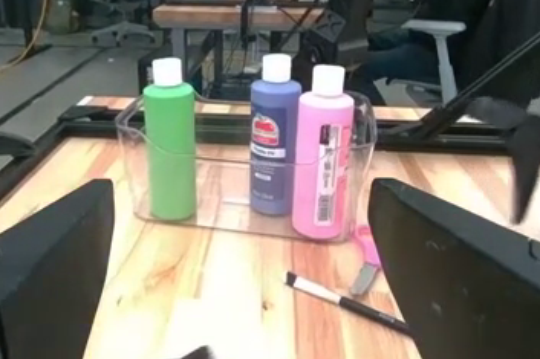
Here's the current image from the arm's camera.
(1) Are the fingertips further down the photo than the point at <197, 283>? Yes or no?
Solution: No.
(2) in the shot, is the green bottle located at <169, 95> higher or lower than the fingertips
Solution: Higher.
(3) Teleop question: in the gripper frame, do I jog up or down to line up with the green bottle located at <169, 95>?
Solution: Down.
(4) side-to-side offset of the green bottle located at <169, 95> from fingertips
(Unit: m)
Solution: Left: 0.045 meters.
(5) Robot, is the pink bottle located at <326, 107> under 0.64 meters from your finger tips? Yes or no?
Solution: Yes.
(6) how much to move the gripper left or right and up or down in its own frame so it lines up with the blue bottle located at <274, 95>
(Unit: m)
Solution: Right: 0.053 meters, then down: 0.087 meters.
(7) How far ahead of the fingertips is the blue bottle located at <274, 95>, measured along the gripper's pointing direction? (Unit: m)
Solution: 0.348 meters.
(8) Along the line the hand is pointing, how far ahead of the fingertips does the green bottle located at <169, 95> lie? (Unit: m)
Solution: 0.345 meters.
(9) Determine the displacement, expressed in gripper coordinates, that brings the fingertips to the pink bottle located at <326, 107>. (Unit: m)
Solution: Right: 0.095 meters, then down: 0.087 meters, then forward: 0.315 meters.
